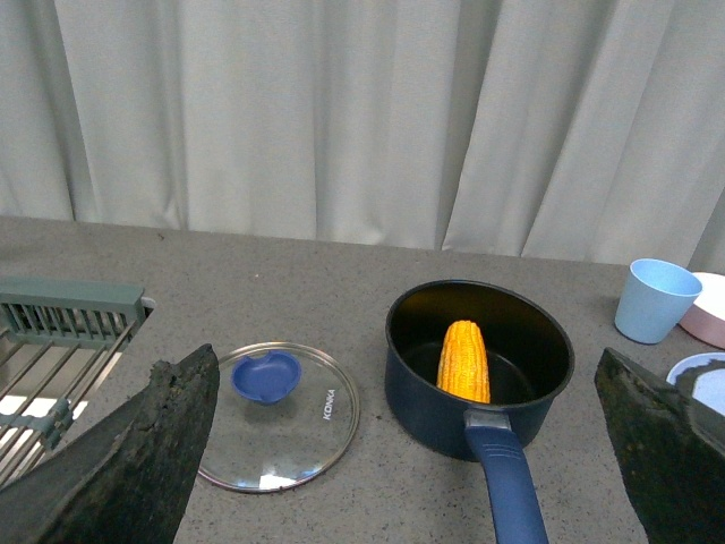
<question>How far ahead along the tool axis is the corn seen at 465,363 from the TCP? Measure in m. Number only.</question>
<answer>0.239</answer>
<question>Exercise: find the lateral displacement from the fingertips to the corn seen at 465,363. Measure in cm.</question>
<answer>right 8.4</answer>
